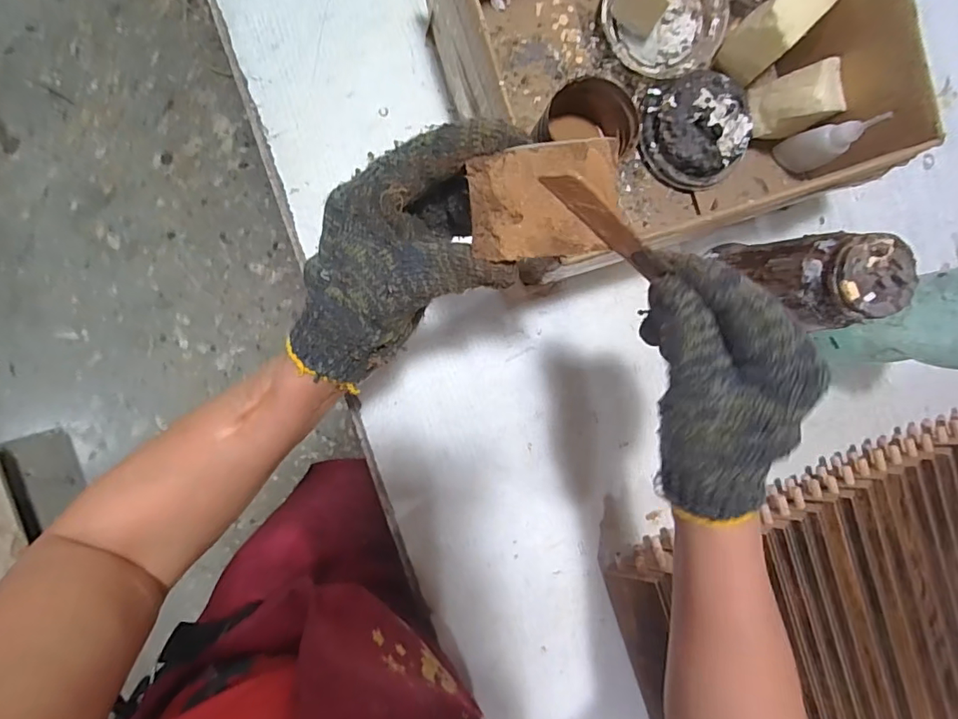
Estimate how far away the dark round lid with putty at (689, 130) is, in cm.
43.8
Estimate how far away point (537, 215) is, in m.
0.232
